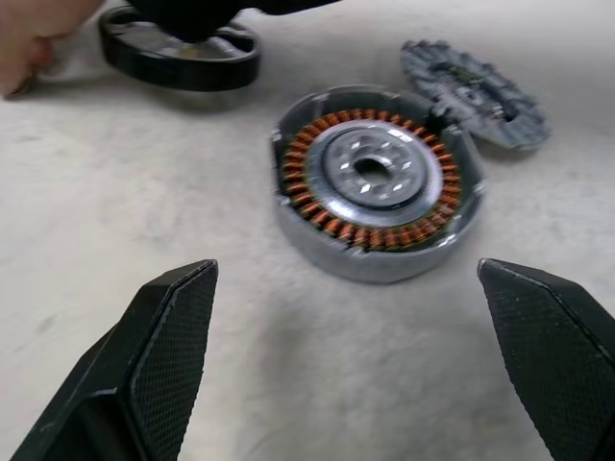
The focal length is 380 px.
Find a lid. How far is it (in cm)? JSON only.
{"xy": [474, 93], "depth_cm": 20.8}
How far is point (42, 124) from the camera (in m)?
0.187
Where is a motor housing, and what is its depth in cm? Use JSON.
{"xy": [376, 195], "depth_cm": 15.0}
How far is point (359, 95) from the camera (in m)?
0.179
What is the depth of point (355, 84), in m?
0.222
